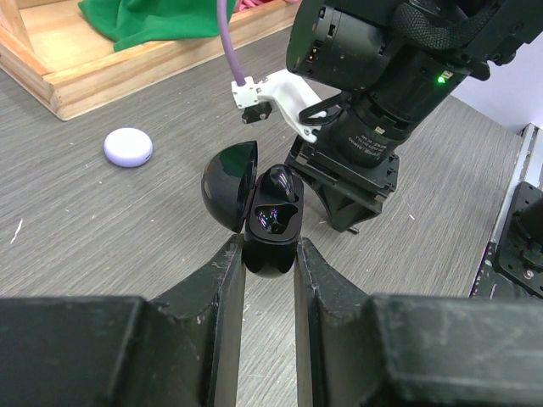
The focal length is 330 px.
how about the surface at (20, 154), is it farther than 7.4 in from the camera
yes
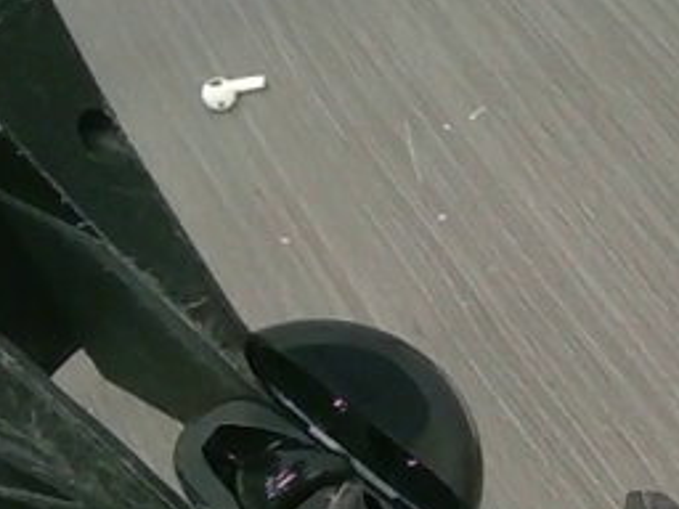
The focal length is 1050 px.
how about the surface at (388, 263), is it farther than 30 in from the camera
no
